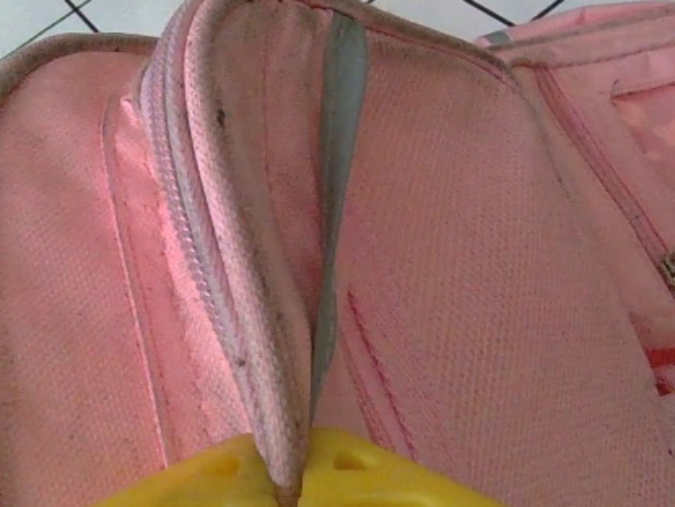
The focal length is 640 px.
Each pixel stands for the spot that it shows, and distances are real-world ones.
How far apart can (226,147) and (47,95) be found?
0.170ft

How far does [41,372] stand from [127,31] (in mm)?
459

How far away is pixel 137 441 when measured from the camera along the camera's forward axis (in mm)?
95

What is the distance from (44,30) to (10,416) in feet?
1.687

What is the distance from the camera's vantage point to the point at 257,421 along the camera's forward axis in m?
0.080

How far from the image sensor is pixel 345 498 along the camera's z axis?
7.2 cm

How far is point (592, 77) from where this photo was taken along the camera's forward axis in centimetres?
31.1

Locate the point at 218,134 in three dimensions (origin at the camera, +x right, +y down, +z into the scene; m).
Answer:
(-0.017, -0.017, 0.090)

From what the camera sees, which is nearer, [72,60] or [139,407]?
[139,407]

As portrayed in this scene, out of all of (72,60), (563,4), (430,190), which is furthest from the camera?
(563,4)

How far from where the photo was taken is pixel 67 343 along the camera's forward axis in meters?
0.098

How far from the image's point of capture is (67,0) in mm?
527

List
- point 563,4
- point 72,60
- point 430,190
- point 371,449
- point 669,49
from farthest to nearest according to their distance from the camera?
point 563,4 → point 669,49 → point 430,190 → point 72,60 → point 371,449

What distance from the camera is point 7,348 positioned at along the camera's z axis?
9.3 cm

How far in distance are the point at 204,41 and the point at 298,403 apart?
2.22 inches

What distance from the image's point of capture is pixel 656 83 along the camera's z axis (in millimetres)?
313

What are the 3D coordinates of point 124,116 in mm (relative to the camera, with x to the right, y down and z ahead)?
(-41, -27, 121)

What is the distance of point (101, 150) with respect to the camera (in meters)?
0.116

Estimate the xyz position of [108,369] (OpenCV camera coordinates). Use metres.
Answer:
(-0.036, 0.018, 0.098)

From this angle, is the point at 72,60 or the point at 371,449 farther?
the point at 72,60

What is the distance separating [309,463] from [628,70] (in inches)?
11.62

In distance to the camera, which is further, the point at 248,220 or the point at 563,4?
the point at 563,4
